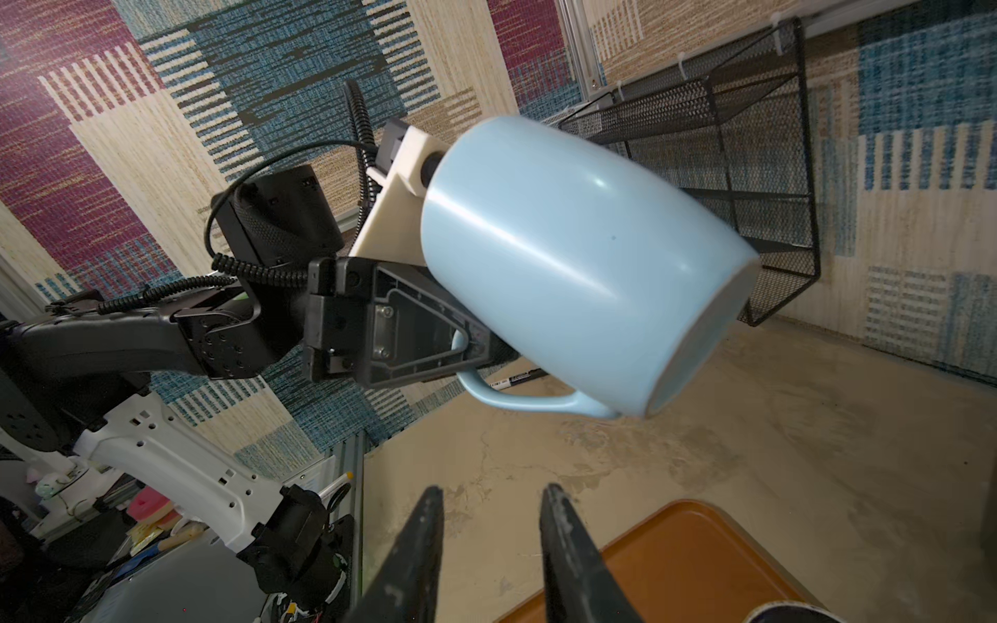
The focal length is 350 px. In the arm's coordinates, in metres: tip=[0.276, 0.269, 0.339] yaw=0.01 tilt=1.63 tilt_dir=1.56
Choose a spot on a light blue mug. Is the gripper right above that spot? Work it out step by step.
Light blue mug: pixel (579, 254)
Spot straight below the gripper: below the picture
Error right in the picture ≈ 0.045 m
Error up in the picture ≈ 0.036 m
Picture right, in the arm's axes = (cos(yaw), sin(yaw)) = (cos(0.01), sin(0.01)) = (1.000, 0.010)
Picture up, in the arm's axes = (-sin(yaw), cos(yaw)) = (-0.010, 1.000)
Move = error right × picture right + error up × picture up = 0.045 × (1.000, 0.010) + 0.036 × (-0.010, 1.000) = (0.045, 0.036) m
Target = tip + move = (0.276, 0.269) + (0.045, 0.036) = (0.321, 0.305) m
Length of the move = √(0.045² + 0.036²) = 0.058 m
Lined up (within 0.02 m)? 0.058 ≥ 0.02, so no
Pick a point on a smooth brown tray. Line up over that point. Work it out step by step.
Smooth brown tray: pixel (690, 567)
Spot straight below the gripper: below the picture
Error right in the picture ≈ 0.085 m
Error up in the picture ≈ 0.150 m
Picture right, in the arm's axes = (cos(yaw), sin(yaw)) = (cos(0.01), sin(0.01)) = (1.000, 0.010)
Picture up, in the arm's axes = (-sin(yaw), cos(yaw)) = (-0.010, 1.000)
Move = error right × picture right + error up × picture up = 0.085 × (1.000, 0.010) + 0.150 × (-0.010, 1.000) = (0.084, 0.151) m
Target = tip + move = (0.276, 0.269) + (0.084, 0.151) = (0.360, 0.420) m
Length of the move = √(0.084² + 0.151²) = 0.173 m
Lined up before the move (within 0.02 m)? 0.173 ≥ 0.02, so no
